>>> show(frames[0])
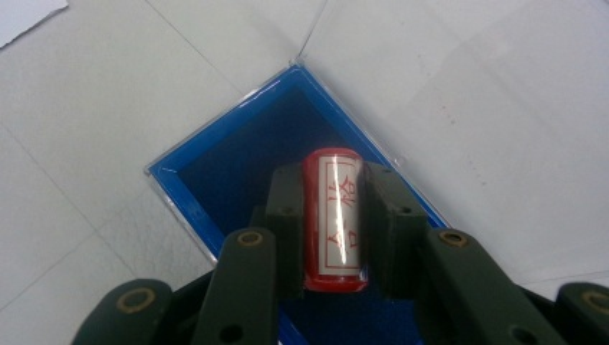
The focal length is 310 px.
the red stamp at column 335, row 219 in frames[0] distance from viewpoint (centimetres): 8.7
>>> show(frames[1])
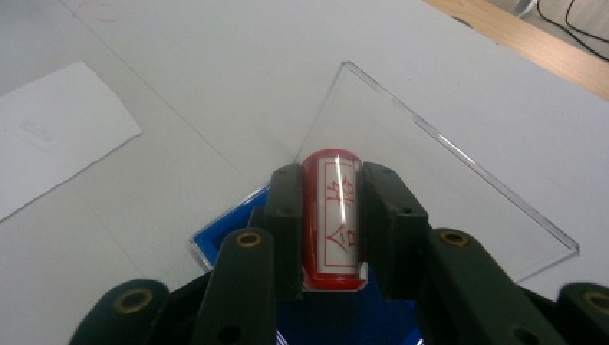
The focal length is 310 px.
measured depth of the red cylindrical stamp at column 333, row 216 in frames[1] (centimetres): 8.8
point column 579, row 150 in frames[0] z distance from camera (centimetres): 16.8
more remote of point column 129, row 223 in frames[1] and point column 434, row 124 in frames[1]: point column 434, row 124 in frames[1]
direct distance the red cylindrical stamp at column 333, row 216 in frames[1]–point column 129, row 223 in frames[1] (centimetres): 17.7
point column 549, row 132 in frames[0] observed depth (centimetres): 16.9
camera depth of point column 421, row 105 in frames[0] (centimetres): 16.6
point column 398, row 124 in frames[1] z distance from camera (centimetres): 26.9
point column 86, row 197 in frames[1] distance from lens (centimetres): 21.7
